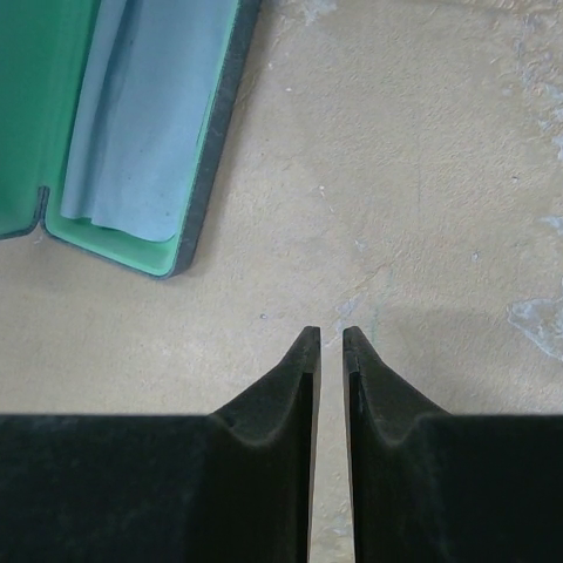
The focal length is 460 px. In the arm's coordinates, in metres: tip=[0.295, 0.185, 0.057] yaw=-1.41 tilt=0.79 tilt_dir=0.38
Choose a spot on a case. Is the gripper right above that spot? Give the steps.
Case: at (20, 53)
Spot straight below the gripper: (355, 312)
Offset right in the picture ≈ -0.111 m
Offset up in the picture ≈ 0.097 m
Picture right, in the arm's axes = (cos(yaw), sin(yaw)) = (cos(-1.41), sin(-1.41)) = (0.160, -0.987)
Picture up, in the arm's axes = (-sin(yaw), cos(yaw)) = (0.987, 0.160)
Move = offset right × picture right + offset up × picture up = -0.111 × (0.160, -0.987) + 0.097 × (0.987, 0.160) = (0.078, 0.125) m
New position = tip + move = (0.295, 0.185) + (0.078, 0.125) = (0.373, 0.310) m
Distance to move = √(0.078² + 0.125²) = 0.147 m
Lined up (within 0.02 m)? 0.147 ≥ 0.02, so no
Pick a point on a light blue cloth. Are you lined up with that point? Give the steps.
Light blue cloth: at (156, 49)
Spot straight below the gripper: (355, 312)
Offset right in the picture ≈ -0.077 m
Offset up in the picture ≈ 0.106 m
Picture right, in the arm's axes = (cos(yaw), sin(yaw)) = (cos(-1.41), sin(-1.41)) = (0.160, -0.987)
Picture up, in the arm's axes = (-sin(yaw), cos(yaw)) = (0.987, 0.160)
Move = offset right × picture right + offset up × picture up = -0.077 × (0.160, -0.987) + 0.106 × (0.987, 0.160) = (0.092, 0.093) m
New position = tip + move = (0.295, 0.185) + (0.092, 0.093) = (0.387, 0.278) m
Distance to move = √(0.092² + 0.093²) = 0.131 m
Lined up (within 0.02 m)? 0.131 ≥ 0.02, so no
